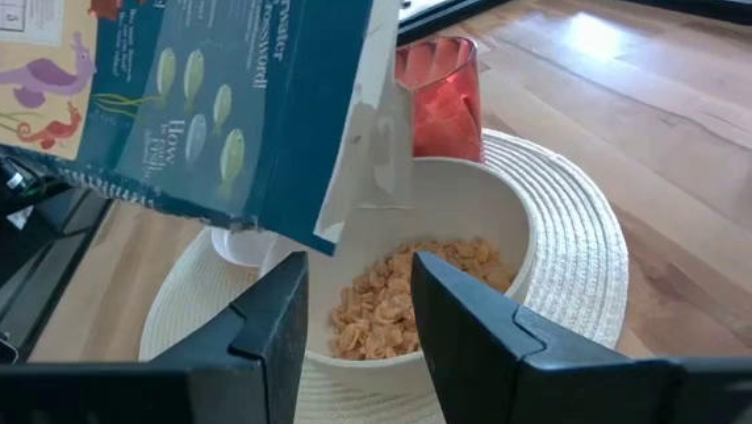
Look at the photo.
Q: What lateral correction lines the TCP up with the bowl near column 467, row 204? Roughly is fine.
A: right: 7 centimeters
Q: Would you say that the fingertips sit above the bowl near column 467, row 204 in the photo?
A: no
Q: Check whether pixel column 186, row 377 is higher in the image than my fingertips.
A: no
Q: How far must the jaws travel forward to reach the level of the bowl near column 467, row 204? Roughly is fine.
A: 15 centimeters
